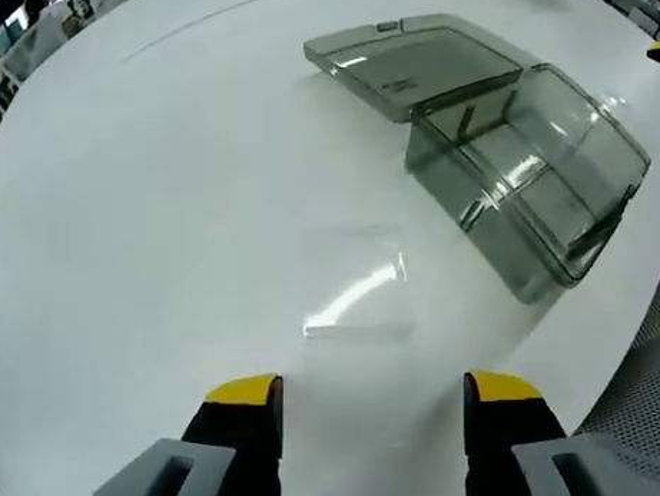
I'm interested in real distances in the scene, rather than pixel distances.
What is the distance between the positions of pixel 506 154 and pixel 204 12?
45.3 cm

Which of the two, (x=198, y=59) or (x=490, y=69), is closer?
(x=490, y=69)

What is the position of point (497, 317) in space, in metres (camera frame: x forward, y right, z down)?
(0.134, 0.085, 0.036)

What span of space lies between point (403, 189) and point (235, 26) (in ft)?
0.993

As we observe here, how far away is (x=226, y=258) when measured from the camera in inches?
6.18

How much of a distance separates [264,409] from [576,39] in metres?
0.621

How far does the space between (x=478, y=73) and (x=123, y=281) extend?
282mm

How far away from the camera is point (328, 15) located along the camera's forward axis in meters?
0.274

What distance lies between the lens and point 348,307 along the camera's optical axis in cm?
14.3

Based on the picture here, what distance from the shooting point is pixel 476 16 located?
28.0cm

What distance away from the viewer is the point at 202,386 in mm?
130

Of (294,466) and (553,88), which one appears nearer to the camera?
(294,466)

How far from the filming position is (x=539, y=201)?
0.521 ft

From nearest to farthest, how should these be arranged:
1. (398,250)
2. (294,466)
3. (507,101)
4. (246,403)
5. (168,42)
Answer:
(246,403), (294,466), (398,250), (507,101), (168,42)

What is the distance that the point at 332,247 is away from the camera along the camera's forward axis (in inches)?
6.13

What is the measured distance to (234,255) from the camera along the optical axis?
0.157m

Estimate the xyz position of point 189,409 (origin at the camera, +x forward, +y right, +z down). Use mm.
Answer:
(126, -74, 81)
